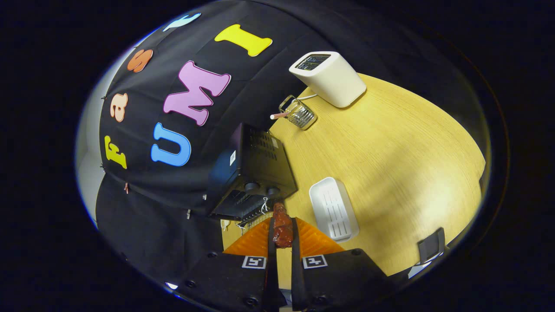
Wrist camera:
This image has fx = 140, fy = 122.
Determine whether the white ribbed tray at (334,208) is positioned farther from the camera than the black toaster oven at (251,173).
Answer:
no
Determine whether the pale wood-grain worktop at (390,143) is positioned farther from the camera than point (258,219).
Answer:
no
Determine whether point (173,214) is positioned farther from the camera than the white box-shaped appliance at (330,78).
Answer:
yes
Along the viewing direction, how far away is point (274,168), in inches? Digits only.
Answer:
14.6
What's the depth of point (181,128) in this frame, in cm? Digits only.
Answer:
67.1
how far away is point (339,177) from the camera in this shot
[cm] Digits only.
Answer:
31.7
